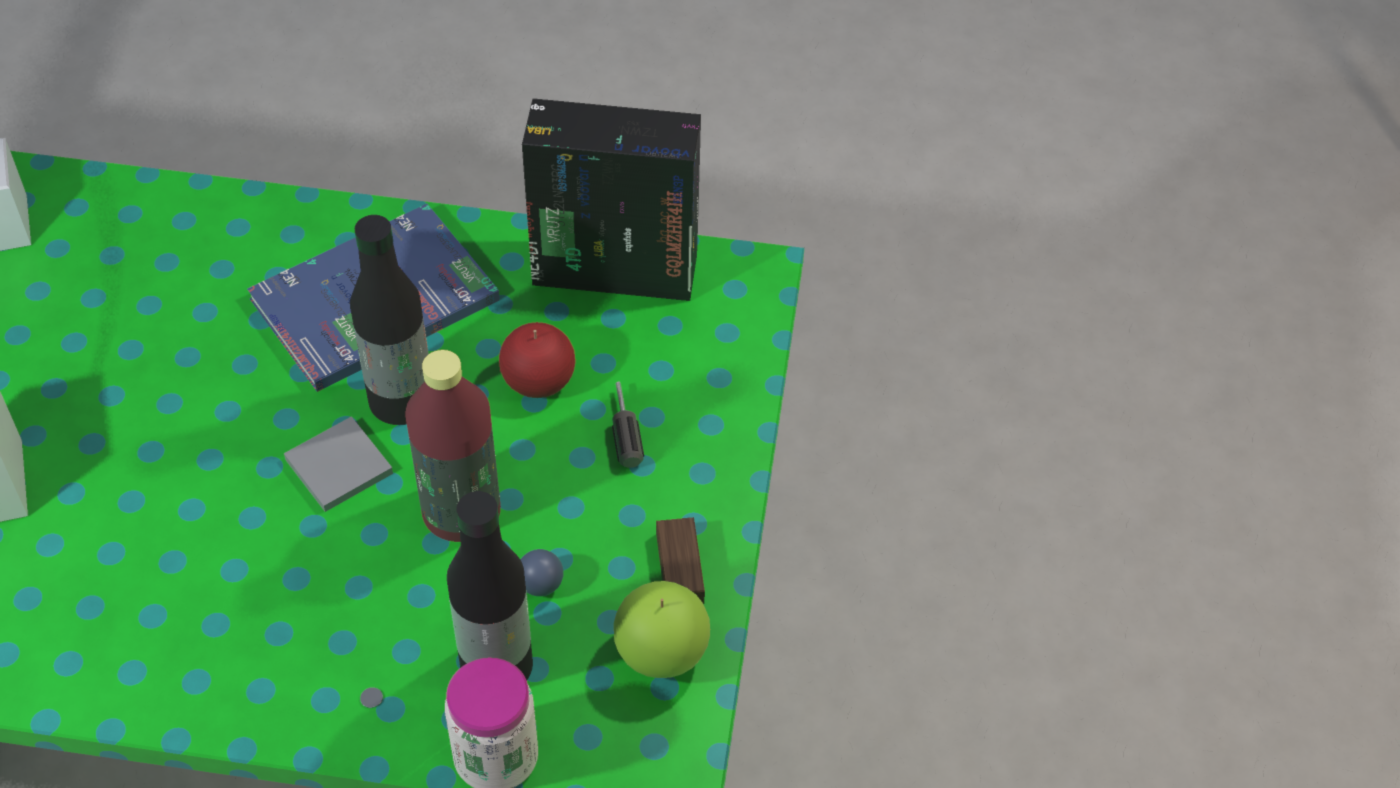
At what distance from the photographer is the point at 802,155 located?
2.97 meters

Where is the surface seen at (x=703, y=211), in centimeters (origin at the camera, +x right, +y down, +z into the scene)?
(0.5, -27.1, 289.3)

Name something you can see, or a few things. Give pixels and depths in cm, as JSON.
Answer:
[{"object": "book", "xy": [329, 281], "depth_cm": 183.9}, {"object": "box", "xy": [612, 198], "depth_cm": 175.0}]

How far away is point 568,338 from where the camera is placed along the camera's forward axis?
176.5 centimetres

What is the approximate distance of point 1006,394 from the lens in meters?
2.70

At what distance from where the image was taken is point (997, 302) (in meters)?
2.80

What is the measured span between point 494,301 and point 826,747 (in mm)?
812

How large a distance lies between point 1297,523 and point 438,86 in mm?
1439

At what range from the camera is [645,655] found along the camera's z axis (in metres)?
1.56

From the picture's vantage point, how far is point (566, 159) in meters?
1.72

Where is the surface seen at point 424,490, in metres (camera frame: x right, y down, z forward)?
(-0.231, 0.081, 1.638)

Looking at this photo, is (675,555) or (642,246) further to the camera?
(642,246)

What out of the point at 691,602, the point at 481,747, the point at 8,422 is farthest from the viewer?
the point at 8,422

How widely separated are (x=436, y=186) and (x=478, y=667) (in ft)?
5.02

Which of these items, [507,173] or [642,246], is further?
[507,173]

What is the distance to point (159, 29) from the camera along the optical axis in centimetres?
310.6

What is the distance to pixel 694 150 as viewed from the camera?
1.71 m

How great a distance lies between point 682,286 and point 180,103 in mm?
1451
